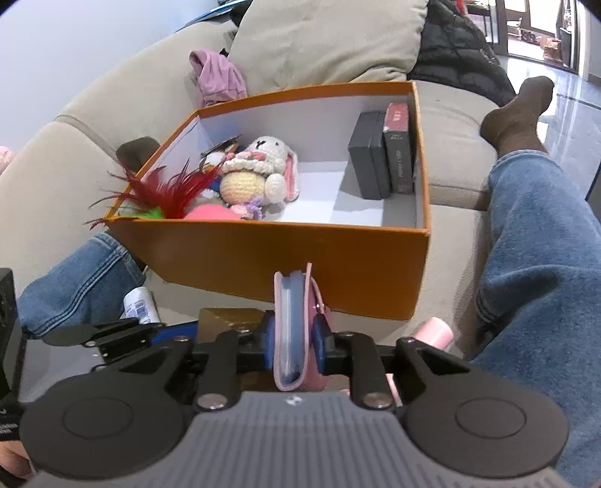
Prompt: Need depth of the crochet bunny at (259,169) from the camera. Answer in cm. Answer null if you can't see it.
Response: 29.4 cm

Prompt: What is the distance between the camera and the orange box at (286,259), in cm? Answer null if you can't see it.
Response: 19.4 cm

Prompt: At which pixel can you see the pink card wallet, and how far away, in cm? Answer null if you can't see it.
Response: (297,330), 12.5 cm

